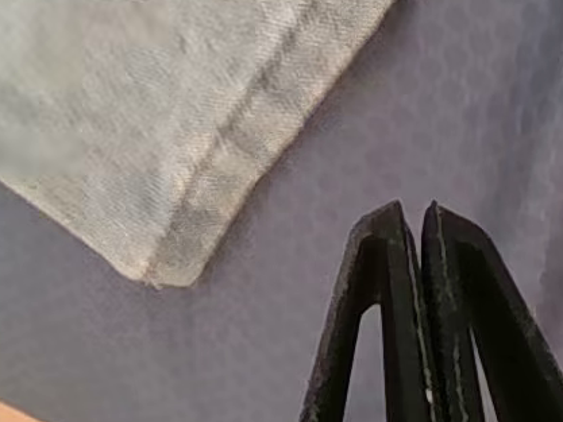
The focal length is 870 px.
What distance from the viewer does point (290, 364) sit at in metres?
0.26

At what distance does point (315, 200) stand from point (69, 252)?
102 millimetres

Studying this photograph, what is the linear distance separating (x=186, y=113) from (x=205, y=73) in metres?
0.01

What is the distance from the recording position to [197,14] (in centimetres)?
22.9

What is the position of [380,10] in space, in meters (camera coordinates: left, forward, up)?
(-0.023, 0.205, 0.047)

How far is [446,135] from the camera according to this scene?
0.21m

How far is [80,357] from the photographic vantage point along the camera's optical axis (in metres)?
0.32

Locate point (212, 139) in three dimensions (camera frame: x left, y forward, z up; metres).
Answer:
(0.018, 0.237, 0.019)

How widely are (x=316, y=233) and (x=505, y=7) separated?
8.1 cm

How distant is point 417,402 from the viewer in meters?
0.09

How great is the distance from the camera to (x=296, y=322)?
0.839 ft

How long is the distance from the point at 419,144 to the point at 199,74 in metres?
0.06

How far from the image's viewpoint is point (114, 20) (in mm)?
241

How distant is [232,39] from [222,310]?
88mm

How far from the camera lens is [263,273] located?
10.03 inches

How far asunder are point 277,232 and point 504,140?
72 millimetres

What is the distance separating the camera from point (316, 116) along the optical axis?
229 millimetres

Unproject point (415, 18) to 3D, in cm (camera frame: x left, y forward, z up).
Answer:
(-3.2, 20.7, 4.6)
